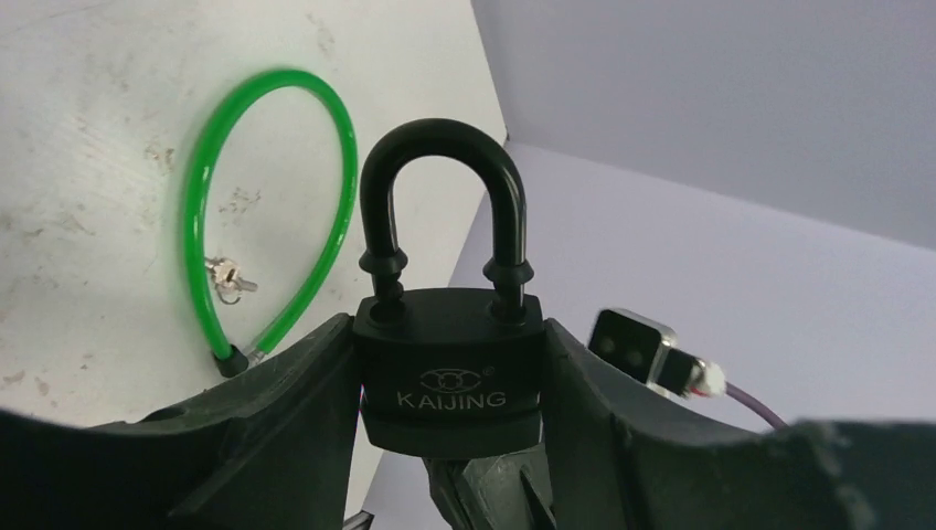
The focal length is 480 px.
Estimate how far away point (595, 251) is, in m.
0.86
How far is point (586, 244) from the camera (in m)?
0.87
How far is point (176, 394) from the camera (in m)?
0.34
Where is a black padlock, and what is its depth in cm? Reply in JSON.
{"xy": [446, 341], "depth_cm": 12.0}
